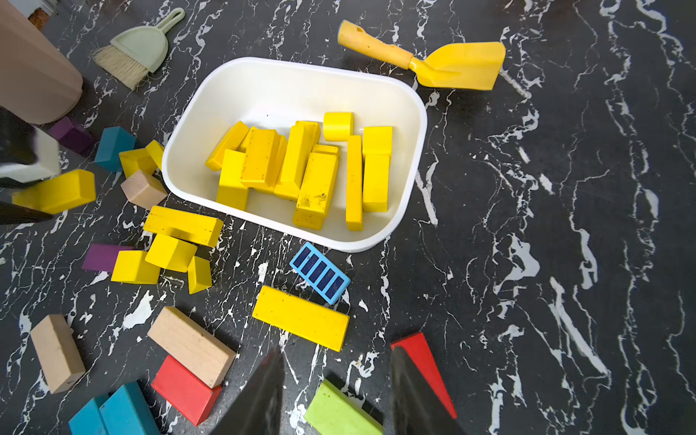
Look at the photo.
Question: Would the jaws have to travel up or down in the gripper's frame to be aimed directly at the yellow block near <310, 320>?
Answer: down

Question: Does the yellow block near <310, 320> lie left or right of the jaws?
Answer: left

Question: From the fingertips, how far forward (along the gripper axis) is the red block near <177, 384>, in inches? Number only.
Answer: 3.0

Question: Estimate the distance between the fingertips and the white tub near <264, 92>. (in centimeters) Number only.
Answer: 29.6

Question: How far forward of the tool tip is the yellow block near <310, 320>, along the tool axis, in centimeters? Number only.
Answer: 10.1

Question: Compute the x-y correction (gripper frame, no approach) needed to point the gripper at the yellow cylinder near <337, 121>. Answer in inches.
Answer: 0.1 left, 2.3 up

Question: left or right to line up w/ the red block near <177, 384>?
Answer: left

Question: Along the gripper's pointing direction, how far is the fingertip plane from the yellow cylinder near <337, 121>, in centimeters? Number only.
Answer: 22.3

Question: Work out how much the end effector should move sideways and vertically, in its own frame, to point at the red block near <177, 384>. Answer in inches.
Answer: 5.9 left, 5.6 down

